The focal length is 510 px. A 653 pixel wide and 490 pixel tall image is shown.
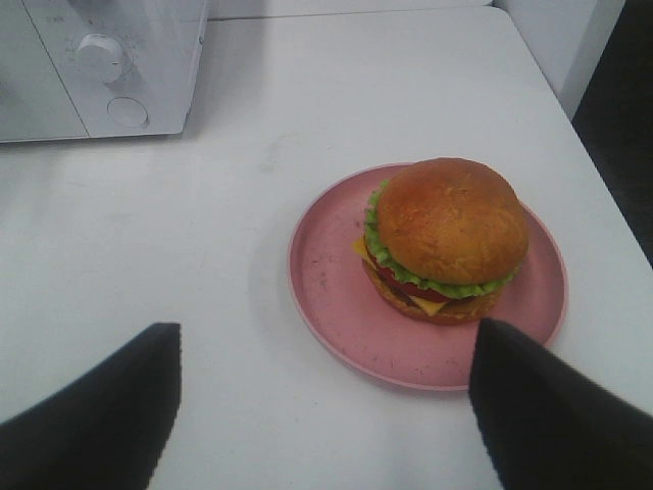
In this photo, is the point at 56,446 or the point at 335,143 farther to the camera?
the point at 335,143

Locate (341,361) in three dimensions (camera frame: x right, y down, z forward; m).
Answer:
(0.011, 0.100, 0.374)

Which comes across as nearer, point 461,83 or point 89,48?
point 89,48

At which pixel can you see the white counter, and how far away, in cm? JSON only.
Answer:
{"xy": [204, 256], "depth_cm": 43.7}

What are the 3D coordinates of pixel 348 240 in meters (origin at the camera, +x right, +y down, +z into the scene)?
(0.019, 0.013, 0.437)

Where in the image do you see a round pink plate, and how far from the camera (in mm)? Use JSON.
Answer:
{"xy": [328, 286], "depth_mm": 409}

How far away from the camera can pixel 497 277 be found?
0.335m

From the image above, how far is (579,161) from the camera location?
49.8 centimetres

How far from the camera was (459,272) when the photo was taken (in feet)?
1.073

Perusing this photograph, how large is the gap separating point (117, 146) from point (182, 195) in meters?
0.105

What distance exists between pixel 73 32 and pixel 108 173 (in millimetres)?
134

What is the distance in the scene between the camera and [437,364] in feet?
1.199

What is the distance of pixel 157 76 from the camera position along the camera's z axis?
0.460 m

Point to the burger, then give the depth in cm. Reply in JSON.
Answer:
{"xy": [446, 237], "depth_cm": 32.5}

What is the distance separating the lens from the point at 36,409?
0.080 metres

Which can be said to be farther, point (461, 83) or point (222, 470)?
point (461, 83)

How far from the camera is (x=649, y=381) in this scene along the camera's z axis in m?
0.359

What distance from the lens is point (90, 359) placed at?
15.02 inches

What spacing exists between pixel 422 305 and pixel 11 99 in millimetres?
412

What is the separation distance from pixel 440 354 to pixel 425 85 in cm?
33.0
